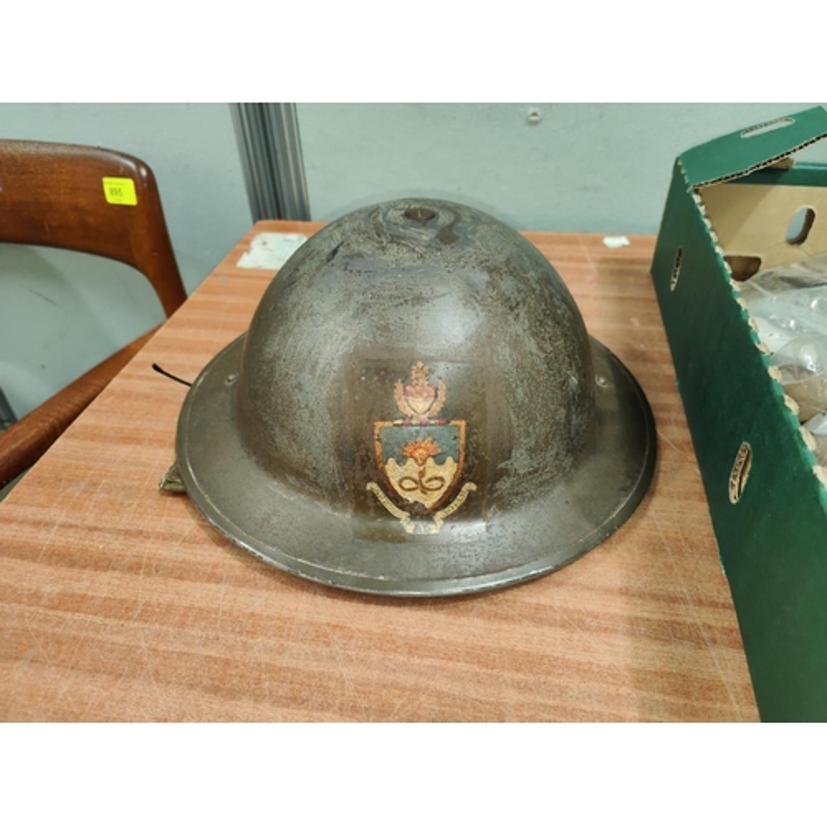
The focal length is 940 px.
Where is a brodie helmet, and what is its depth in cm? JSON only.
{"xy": [417, 411], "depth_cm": 54.4}
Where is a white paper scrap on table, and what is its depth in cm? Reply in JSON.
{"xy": [272, 250], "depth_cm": 91.5}
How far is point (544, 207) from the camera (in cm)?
95.2
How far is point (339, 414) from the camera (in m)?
0.555
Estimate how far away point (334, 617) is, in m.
0.569
